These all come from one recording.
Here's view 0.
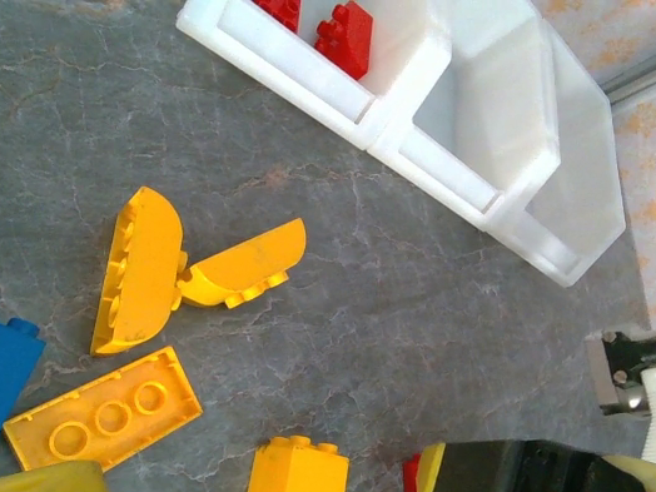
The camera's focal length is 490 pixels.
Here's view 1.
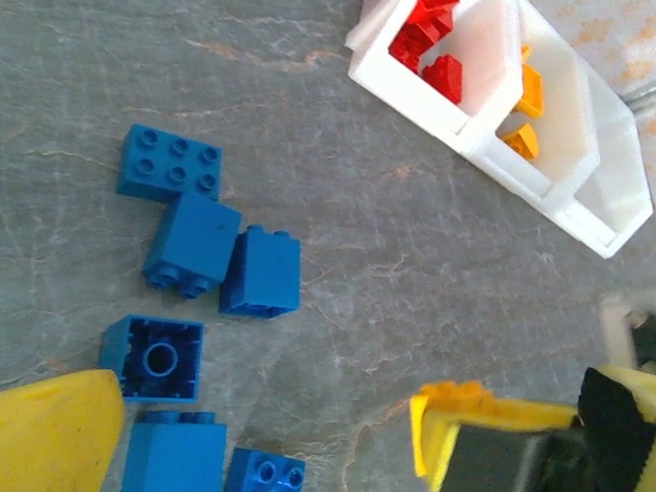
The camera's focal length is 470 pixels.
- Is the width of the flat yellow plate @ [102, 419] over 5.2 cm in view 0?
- no
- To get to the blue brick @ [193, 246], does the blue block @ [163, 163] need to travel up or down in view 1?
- down
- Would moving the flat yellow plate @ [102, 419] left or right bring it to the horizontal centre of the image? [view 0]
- right
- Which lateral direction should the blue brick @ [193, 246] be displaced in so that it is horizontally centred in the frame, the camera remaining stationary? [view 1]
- right
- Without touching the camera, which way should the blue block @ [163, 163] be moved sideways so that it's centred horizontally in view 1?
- right
